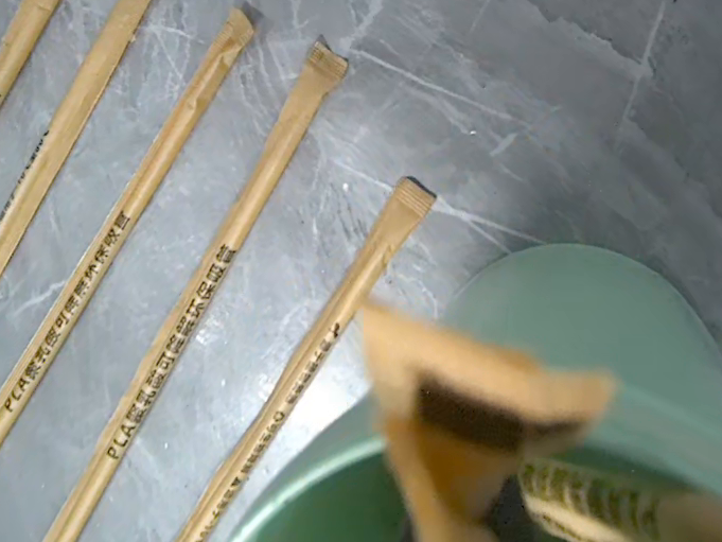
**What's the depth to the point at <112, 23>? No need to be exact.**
Close to 28 centimetres.

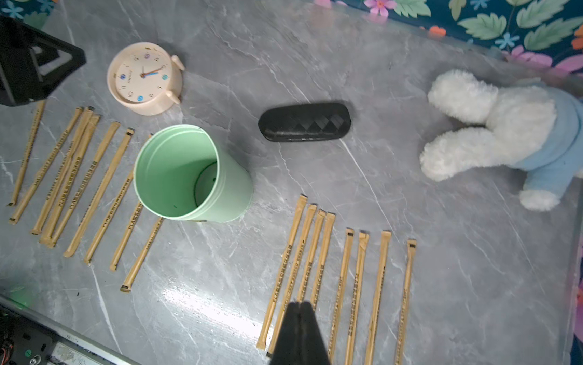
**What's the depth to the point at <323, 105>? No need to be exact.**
Close to 41 centimetres.

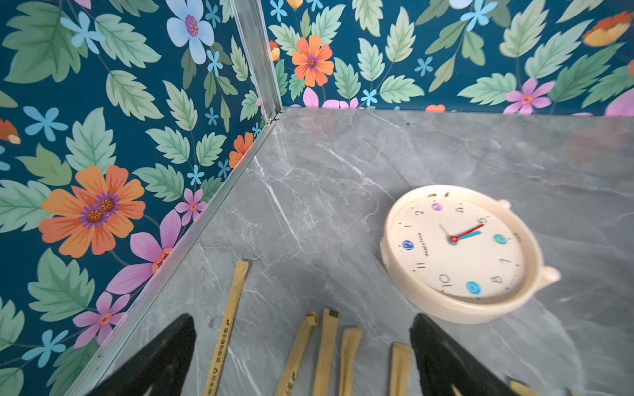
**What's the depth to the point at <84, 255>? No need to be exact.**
Close to 26 centimetres.

